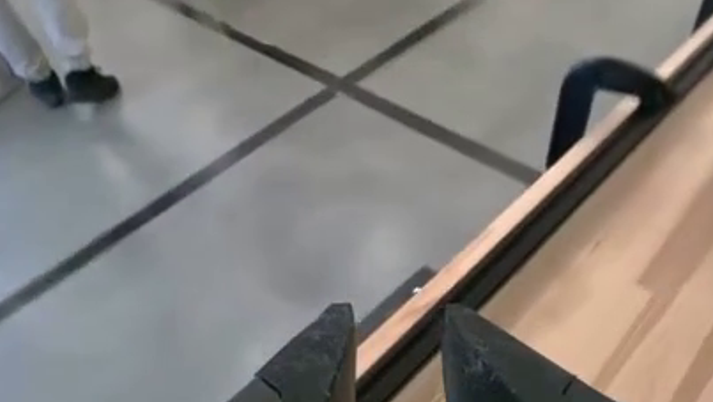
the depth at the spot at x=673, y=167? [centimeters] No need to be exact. The depth is 49 centimeters.
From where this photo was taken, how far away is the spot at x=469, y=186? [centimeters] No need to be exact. I'd say 175 centimeters.
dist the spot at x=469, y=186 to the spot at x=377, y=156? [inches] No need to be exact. Looks like 13 inches.
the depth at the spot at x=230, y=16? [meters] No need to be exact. Maybe 2.74 meters.
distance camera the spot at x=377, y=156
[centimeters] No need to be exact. 190 centimeters, roughly.
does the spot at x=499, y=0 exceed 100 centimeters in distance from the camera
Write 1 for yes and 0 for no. 1
